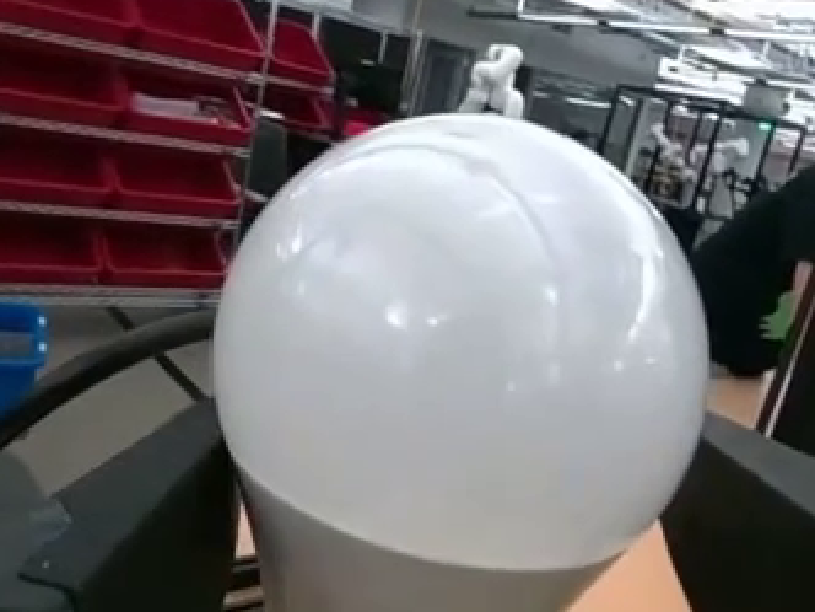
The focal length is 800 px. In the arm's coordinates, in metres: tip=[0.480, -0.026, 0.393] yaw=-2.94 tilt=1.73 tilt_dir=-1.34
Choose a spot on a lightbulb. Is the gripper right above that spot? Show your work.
Lightbulb: pixel (460, 367)
Where the gripper would land: (449, 421)
Error right in the picture ≈ -0.004 m
Error up in the picture ≈ -0.025 m (measured in the arm's xy plane; from this camera angle, the point appears above the landing spot)
Picture right, in the arm's axes = (cos(yaw), sin(yaw)) = (cos(-2.94), sin(-2.94)) = (-0.980, -0.200)
Picture up, in the arm's axes = (-sin(yaw), cos(yaw)) = (0.200, -0.980)
Move = error right · picture right + error up · picture up = -0.004 · (-0.980, -0.200) + (-0.025) · (0.200, -0.980) = (-0.001, 0.025) m
New position = tip + move = (0.480, -0.026) + (-0.001, 0.025) = (0.479, -0.001) m
Distance to move = √((-0.001)² + 0.025²) = 0.025 m
Lined up (within 0.02 m)? 0.025 ≥ 0.02, so no
